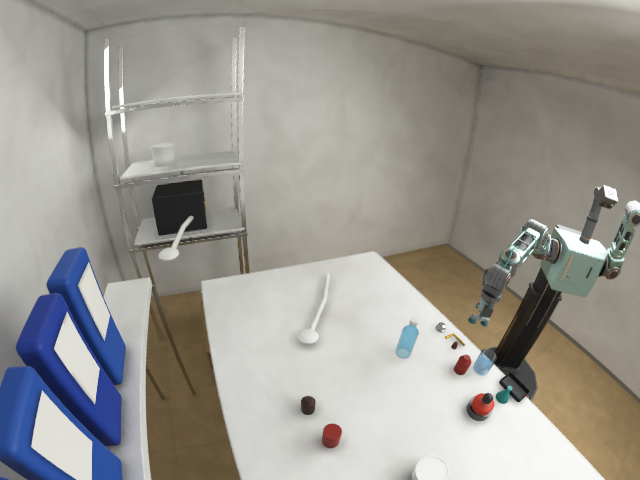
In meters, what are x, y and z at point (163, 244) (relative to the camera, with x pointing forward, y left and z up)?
(1.765, 1.039, -0.030)

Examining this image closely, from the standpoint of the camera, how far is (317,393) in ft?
3.057

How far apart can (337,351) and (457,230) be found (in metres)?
3.191

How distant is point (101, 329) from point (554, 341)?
3.402 m

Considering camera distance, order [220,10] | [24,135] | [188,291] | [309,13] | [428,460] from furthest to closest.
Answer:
1. [188,291]
2. [309,13]
3. [220,10]
4. [24,135]
5. [428,460]

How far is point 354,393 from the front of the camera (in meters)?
0.937

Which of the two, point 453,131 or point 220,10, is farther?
point 453,131

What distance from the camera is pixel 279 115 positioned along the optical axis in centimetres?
226.2

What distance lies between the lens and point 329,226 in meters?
2.971

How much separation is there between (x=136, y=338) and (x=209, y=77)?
189.5 cm

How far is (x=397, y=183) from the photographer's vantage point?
10.046 ft

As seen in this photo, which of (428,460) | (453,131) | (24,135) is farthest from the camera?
(453,131)

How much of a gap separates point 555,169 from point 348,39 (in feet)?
7.720

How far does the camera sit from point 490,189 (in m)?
3.074

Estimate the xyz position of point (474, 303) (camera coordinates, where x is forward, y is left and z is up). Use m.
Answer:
(2.723, -1.607, -0.660)

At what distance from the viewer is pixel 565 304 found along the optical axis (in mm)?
2259

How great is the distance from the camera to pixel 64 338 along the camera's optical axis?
1.423ft

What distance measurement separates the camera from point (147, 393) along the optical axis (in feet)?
5.315

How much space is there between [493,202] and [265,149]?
8.651 feet

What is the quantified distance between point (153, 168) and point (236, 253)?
1257 millimetres

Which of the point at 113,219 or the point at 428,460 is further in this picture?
the point at 113,219

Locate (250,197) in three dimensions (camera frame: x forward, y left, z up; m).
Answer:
(2.500, 0.606, 0.371)

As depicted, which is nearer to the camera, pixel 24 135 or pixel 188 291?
pixel 24 135
